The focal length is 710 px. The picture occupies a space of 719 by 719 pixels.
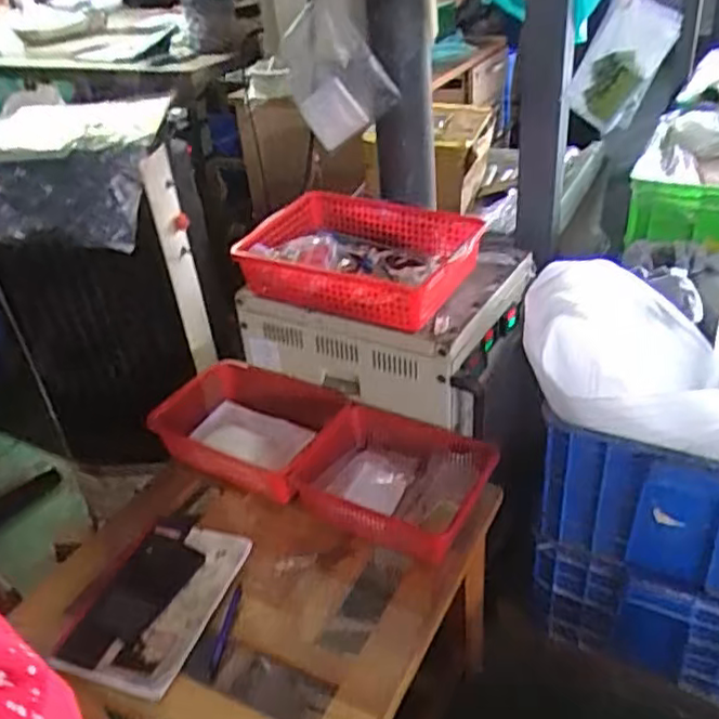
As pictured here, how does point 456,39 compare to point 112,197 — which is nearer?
point 112,197

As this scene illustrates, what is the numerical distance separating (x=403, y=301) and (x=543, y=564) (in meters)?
0.485

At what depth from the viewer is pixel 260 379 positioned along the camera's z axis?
1.266 meters

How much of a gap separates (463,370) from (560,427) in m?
0.166

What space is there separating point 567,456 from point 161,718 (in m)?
0.628

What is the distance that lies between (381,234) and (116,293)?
0.497 metres

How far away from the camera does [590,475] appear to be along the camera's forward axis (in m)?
1.016

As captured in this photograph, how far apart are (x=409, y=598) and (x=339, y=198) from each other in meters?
0.672

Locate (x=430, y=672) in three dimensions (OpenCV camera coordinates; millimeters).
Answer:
(125, 553, 1253)

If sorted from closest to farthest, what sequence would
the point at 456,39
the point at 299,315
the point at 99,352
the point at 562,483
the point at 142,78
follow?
the point at 562,483, the point at 299,315, the point at 99,352, the point at 142,78, the point at 456,39

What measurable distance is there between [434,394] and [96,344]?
688 millimetres

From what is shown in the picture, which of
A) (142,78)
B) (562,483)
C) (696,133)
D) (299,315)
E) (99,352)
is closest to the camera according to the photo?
(562,483)

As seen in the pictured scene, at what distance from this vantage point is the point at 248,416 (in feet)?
4.194

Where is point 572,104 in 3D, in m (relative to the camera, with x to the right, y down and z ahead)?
(0.358, -0.429, 1.195)

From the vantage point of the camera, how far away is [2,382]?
2.061 m

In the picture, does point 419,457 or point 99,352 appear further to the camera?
point 99,352

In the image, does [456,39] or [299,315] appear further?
[456,39]

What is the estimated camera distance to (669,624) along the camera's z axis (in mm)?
1078

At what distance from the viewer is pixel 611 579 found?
1.095m

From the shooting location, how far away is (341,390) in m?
1.199

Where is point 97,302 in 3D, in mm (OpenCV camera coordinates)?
(-483, -105, 1313)

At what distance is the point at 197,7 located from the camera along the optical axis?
6.891 feet

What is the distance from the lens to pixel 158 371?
4.609ft
